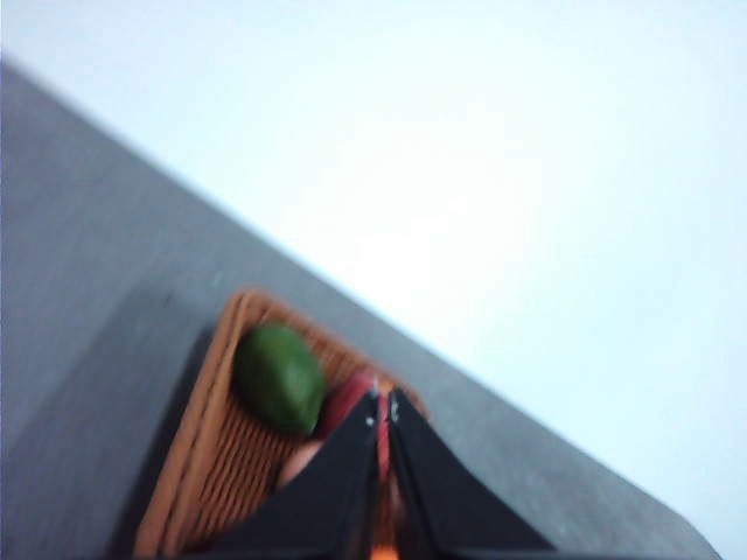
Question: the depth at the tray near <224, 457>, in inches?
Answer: 13 inches

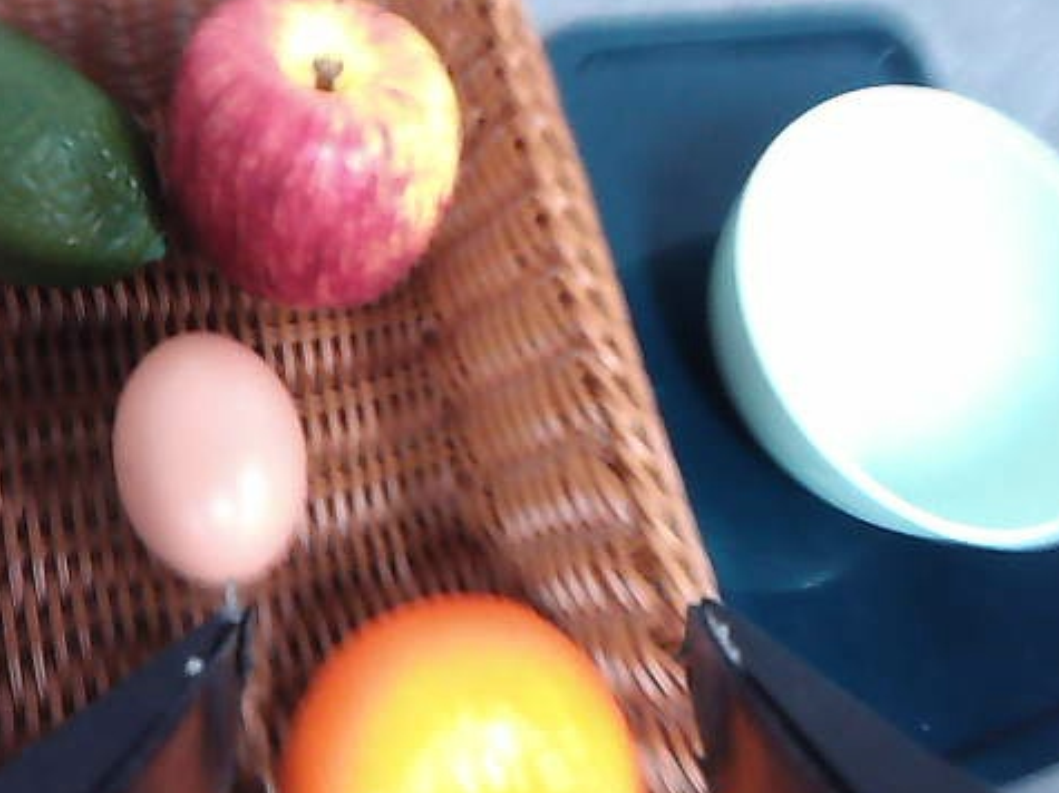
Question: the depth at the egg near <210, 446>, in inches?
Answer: 9 inches

